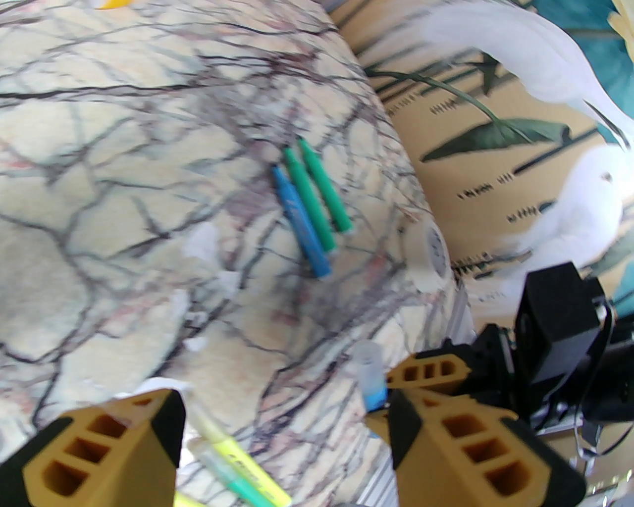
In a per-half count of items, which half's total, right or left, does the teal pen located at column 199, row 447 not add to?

right

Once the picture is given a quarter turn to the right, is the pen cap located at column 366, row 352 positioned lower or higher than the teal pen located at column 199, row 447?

lower

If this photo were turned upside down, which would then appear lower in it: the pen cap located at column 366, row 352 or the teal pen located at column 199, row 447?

the pen cap

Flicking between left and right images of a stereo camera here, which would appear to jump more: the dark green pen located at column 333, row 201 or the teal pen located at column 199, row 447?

the teal pen

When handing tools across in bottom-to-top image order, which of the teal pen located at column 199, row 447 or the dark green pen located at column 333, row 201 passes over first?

the teal pen

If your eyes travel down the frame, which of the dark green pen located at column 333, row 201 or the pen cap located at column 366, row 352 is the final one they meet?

the pen cap

